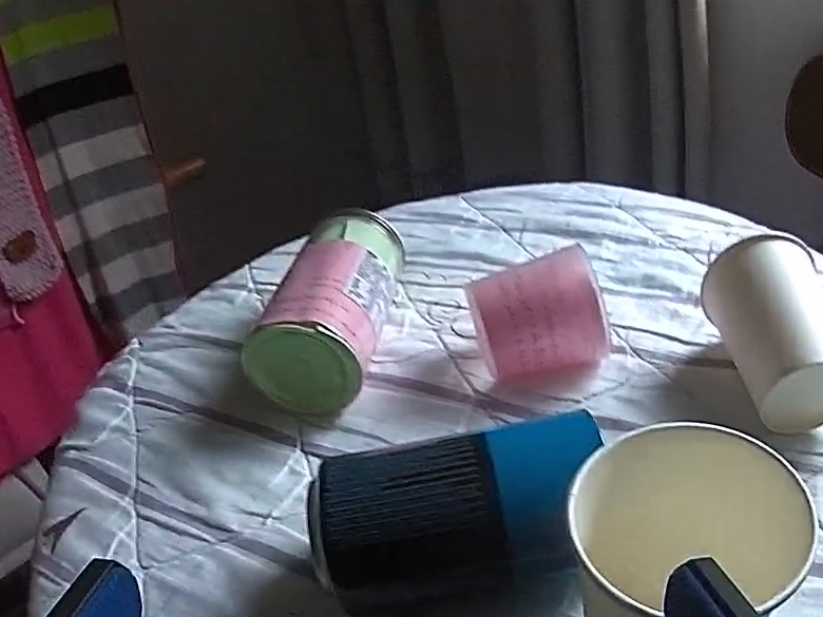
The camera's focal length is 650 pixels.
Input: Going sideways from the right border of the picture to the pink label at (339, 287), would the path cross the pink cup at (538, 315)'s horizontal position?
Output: yes
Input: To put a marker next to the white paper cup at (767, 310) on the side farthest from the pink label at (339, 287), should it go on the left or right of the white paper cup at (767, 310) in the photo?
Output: right
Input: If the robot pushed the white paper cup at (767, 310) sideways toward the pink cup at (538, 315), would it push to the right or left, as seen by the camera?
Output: left
